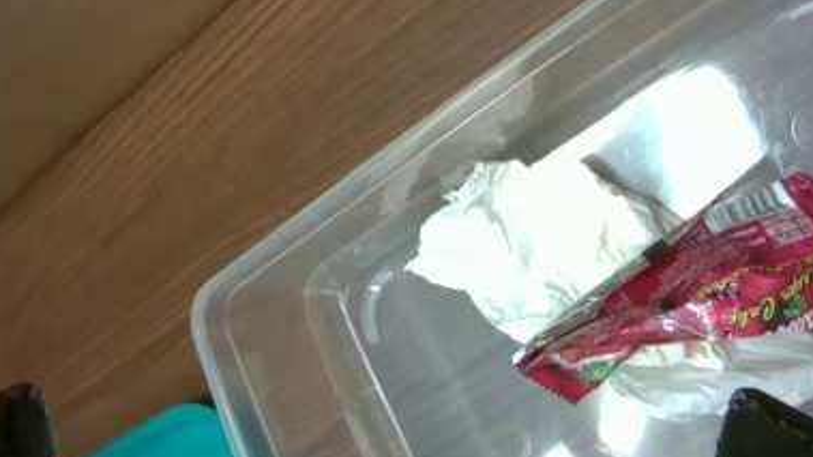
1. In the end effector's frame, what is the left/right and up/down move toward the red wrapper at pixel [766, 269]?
Right 13.7 cm; down 6.4 cm.
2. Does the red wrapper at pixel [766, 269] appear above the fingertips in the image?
Yes.
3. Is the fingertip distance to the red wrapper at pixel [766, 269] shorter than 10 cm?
No.
